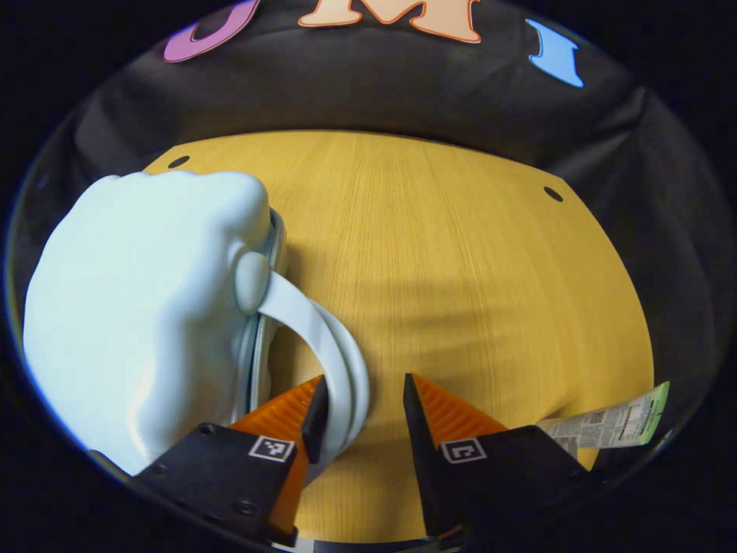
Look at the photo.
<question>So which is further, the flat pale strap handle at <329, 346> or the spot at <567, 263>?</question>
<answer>the spot at <567, 263></answer>
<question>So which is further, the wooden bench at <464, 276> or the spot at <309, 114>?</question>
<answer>the spot at <309, 114></answer>
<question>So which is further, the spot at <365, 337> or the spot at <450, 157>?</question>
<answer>the spot at <450, 157></answer>
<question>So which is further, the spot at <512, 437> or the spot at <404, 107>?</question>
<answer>the spot at <404, 107></answer>
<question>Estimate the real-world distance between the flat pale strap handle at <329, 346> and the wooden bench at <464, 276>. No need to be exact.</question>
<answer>183 millimetres</answer>
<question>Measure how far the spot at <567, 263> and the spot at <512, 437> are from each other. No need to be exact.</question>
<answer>363 millimetres</answer>
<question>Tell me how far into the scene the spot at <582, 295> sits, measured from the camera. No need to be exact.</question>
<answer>264 millimetres</answer>
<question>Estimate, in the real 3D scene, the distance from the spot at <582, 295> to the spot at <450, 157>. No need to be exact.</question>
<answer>373 millimetres</answer>
